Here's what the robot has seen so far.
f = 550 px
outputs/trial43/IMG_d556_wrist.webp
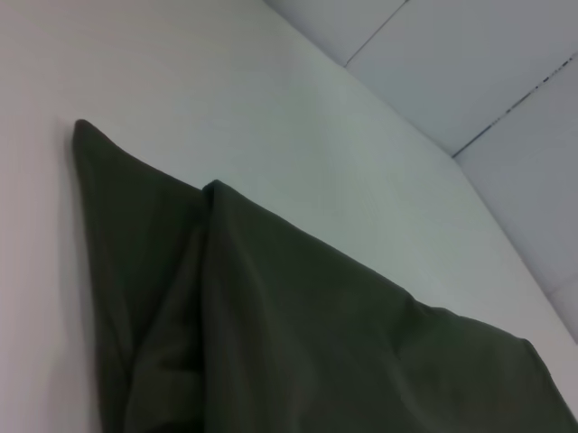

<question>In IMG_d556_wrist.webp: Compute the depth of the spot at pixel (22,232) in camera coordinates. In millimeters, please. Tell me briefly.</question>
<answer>The spot at pixel (22,232) sits about 241 mm away.</answer>
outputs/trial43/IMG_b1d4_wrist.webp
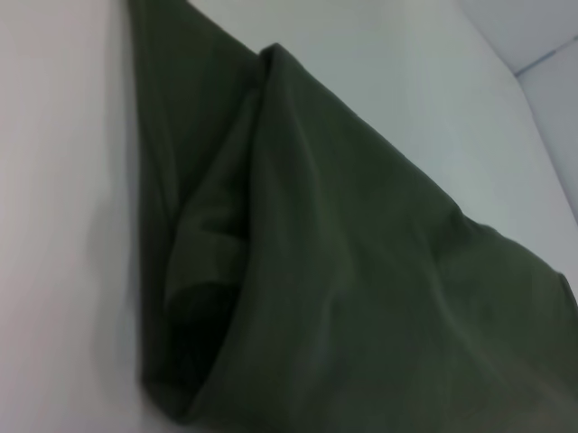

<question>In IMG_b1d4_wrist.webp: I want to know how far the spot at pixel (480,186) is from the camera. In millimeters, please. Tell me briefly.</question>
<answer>Its depth is about 598 mm.</answer>
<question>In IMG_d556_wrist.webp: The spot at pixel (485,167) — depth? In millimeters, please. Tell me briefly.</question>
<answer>Roughly 1188 mm from the viewpoint.</answer>
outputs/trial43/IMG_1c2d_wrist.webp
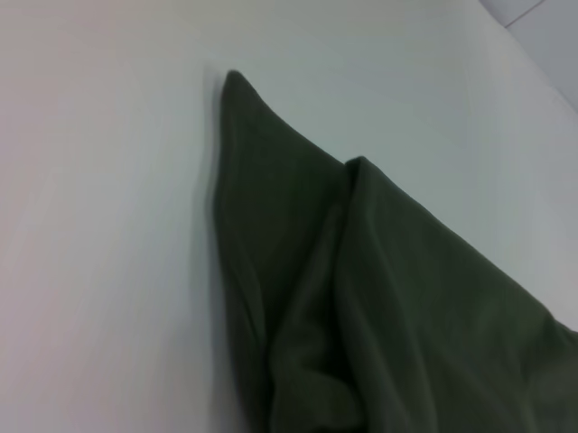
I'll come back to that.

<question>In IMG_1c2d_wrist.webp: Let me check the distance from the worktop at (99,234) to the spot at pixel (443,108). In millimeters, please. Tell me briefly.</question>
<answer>About 408 mm, straight-line.</answer>
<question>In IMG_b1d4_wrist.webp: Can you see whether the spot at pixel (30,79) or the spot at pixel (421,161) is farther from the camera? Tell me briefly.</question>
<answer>My answer is the spot at pixel (421,161).</answer>
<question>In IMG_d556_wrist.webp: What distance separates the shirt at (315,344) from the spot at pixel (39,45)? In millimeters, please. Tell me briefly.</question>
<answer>~257 mm</answer>
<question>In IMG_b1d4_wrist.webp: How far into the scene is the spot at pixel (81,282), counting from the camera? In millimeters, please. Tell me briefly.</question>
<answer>Close to 179 mm.</answer>
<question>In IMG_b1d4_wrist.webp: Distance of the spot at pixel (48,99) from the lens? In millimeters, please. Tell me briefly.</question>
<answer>Looks like 204 mm.</answer>
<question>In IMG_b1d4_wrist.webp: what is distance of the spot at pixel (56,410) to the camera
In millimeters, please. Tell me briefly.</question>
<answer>Roughly 155 mm from the viewpoint.</answer>
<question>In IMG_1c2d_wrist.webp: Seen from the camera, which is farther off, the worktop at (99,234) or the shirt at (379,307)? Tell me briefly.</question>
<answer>the shirt</answer>
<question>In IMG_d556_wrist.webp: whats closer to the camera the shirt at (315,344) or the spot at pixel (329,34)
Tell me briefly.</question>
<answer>Should be the shirt at (315,344).</answer>
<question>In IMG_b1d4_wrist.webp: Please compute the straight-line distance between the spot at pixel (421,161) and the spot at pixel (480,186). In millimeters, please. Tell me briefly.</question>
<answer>142 mm or so.</answer>
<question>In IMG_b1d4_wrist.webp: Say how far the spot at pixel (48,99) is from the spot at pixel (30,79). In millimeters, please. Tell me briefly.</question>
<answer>approx 9 mm</answer>
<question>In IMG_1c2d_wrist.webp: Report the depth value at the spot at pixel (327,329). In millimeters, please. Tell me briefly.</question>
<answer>Close to 232 mm.</answer>
